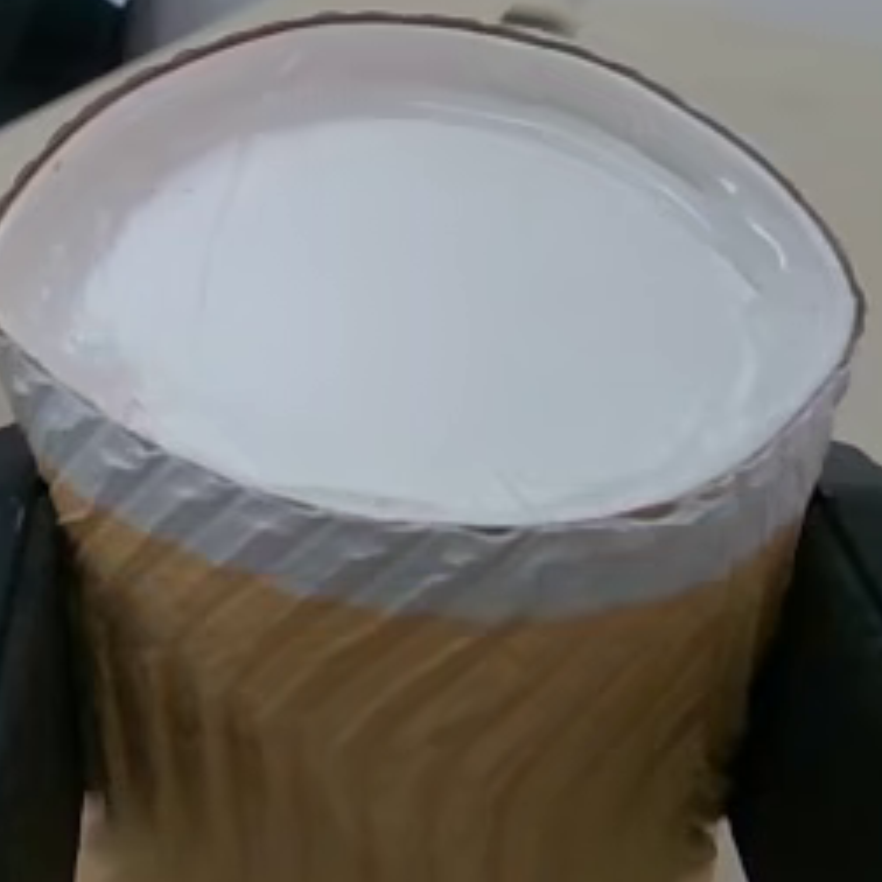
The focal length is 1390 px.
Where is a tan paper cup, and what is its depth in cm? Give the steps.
Pixel: (421, 355)
Edge pixels: (63, 523), (740, 702)
Apparent span = √((740 − 63)² + (702 − 523)²) = 700 px
True span ≈ 3.9 cm
Distance = focal length × true span ÷ apparent span = 1390 × 3.9 ÷ 700 = 7.7 cm
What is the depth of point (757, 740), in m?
0.08
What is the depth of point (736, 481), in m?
0.07
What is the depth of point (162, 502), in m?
0.07
